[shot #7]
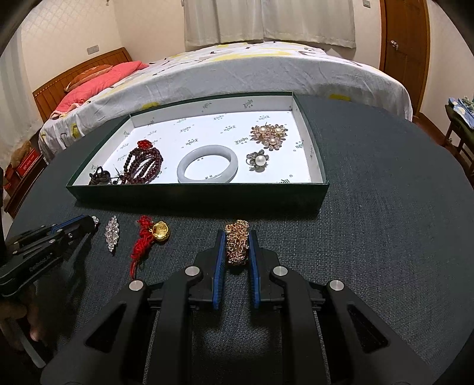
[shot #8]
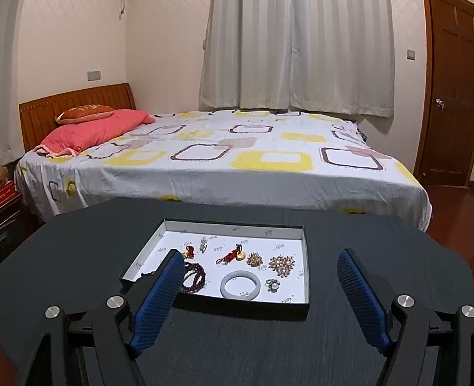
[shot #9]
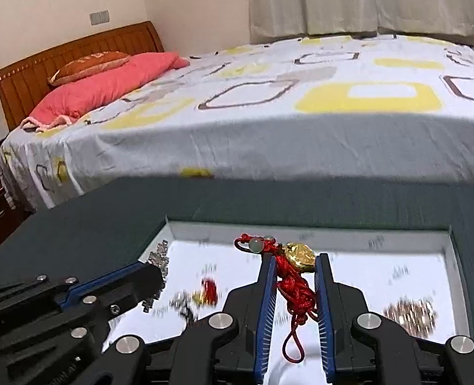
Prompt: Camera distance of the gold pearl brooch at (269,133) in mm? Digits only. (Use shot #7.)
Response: 224

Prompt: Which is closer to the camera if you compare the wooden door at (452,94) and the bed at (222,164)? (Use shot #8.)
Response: bed

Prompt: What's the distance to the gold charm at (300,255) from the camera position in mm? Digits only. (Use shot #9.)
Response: 124

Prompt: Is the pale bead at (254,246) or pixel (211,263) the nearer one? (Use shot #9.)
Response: pale bead at (254,246)

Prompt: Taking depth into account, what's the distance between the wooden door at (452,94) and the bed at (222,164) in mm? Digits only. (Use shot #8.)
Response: 2240

